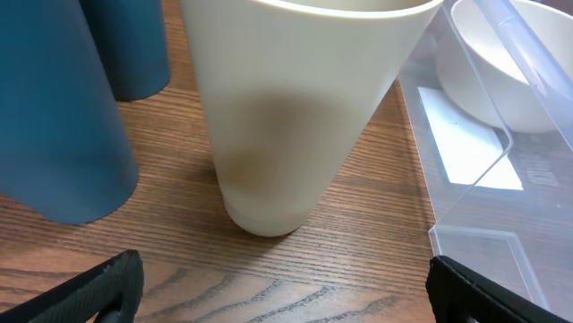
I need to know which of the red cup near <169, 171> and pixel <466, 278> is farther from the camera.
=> Not visible
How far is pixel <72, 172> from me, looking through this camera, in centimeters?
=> 15.2 cm
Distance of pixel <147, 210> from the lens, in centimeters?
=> 20.6 cm
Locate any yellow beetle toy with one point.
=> Not in view
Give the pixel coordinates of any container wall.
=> <474, 206>
